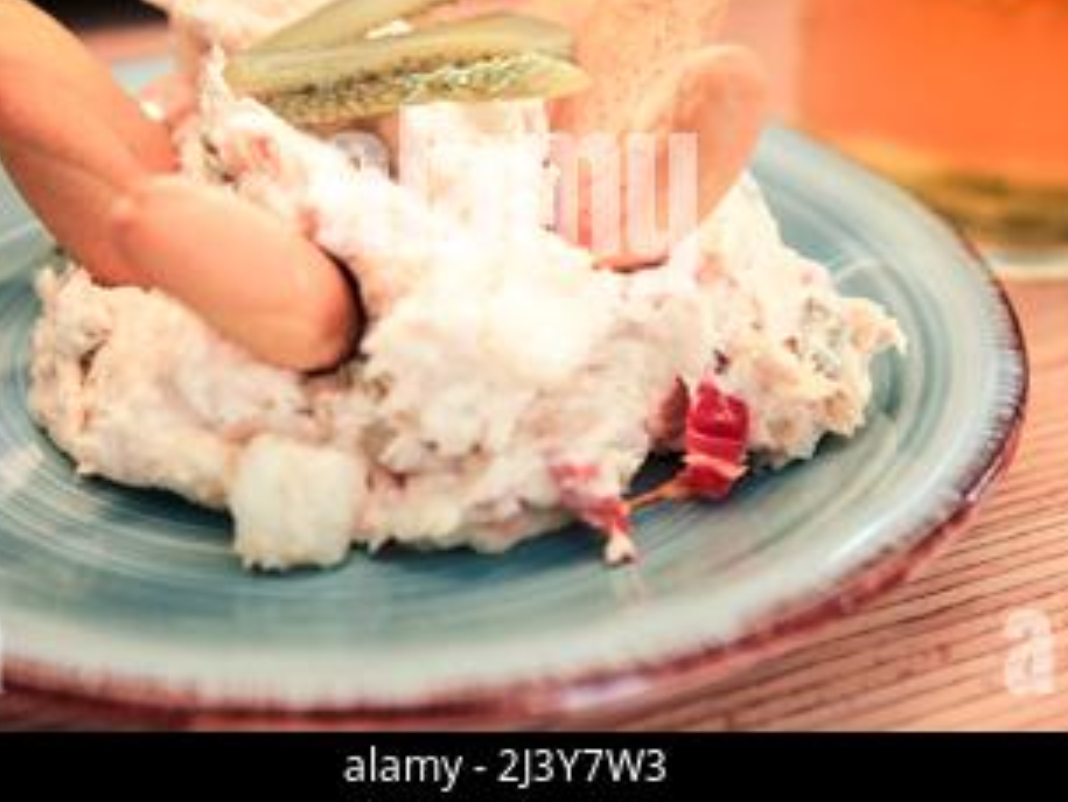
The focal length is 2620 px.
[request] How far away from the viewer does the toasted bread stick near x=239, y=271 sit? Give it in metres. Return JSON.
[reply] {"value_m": 0.338}
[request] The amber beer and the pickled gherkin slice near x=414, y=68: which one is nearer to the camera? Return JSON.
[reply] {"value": "pickled gherkin slice"}
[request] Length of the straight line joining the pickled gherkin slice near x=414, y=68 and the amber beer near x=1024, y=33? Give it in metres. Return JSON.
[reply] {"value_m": 0.131}
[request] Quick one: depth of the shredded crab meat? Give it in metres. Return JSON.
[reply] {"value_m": 0.341}
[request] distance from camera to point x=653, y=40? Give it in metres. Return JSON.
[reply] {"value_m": 0.393}
